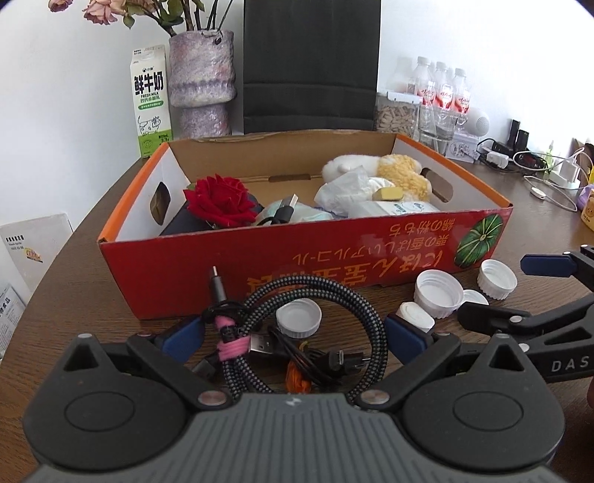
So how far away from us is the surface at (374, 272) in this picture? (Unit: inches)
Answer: 7.6
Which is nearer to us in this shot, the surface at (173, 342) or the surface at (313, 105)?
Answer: surface at (173, 342)
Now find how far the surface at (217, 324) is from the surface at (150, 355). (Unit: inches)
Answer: 2.3
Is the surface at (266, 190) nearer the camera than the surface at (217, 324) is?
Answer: No.
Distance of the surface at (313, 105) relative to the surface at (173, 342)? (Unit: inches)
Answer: 19.1
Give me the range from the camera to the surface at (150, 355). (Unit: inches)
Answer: 3.0
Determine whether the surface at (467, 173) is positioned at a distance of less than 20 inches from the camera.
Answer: Yes.
